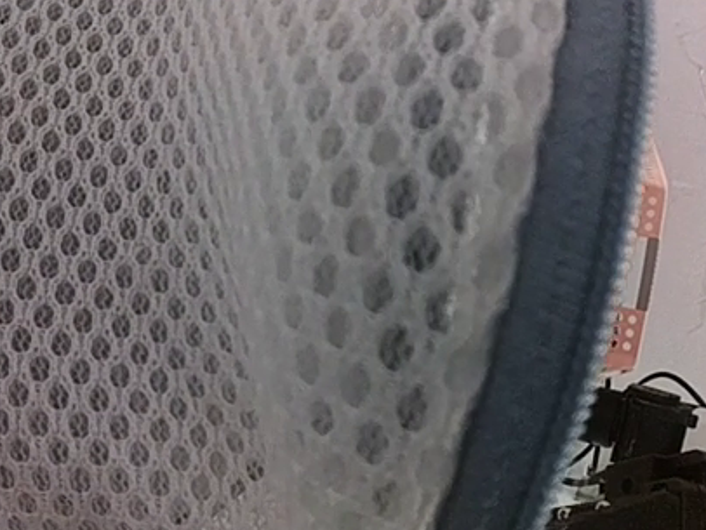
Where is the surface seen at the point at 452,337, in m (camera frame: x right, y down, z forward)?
(0.011, 0.008, 0.067)

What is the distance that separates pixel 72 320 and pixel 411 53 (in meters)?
0.07

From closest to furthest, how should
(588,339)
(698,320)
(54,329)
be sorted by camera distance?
(588,339)
(54,329)
(698,320)

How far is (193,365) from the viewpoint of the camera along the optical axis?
0.09m

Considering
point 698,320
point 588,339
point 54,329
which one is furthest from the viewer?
point 698,320

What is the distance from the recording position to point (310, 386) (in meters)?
0.08

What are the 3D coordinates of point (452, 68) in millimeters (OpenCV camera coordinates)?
(12, -24, 69)

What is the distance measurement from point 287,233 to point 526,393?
0.121ft

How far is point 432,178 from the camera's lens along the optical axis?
0.07 meters

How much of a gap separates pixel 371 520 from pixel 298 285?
0.03 meters

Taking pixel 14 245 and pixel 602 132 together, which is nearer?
pixel 602 132

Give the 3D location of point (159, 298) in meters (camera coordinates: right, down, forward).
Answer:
(-0.032, 0.006, 0.095)

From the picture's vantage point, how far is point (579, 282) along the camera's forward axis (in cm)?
6.2

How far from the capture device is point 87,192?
0.311 feet

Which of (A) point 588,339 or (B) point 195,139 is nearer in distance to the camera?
(A) point 588,339

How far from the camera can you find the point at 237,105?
0.287 feet

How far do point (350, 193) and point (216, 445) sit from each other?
49 millimetres

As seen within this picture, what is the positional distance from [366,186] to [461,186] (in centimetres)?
1.2

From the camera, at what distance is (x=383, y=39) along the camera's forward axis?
74 mm

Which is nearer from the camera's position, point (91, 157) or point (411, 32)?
point (411, 32)

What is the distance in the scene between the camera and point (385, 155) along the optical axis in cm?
7.1

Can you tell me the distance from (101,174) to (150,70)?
20mm

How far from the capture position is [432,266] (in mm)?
68
